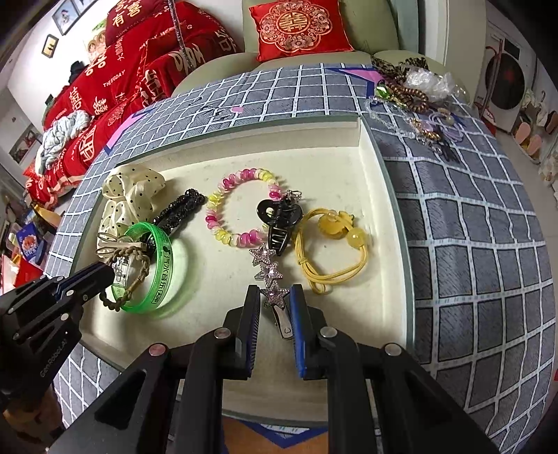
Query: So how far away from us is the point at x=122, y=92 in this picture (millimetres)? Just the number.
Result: 1034
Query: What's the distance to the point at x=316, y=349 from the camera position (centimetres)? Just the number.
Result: 7.4
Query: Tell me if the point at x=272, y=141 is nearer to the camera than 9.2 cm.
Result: no
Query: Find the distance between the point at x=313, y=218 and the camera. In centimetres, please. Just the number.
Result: 15.1
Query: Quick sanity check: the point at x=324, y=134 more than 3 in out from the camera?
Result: yes
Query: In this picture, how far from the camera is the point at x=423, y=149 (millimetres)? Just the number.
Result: 163
